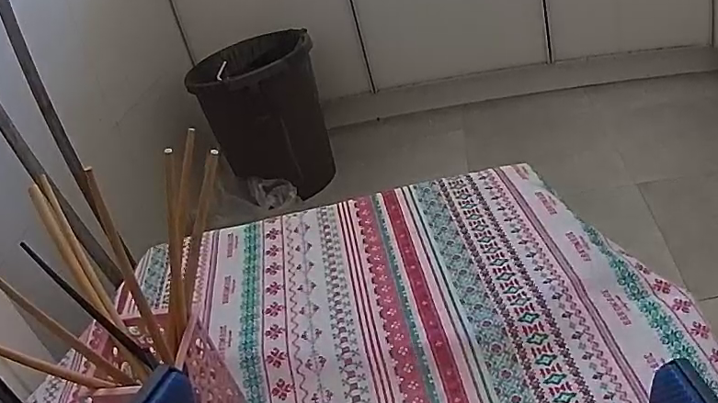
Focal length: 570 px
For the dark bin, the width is 217 millimeters.
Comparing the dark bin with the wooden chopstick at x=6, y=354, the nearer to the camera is the wooden chopstick.
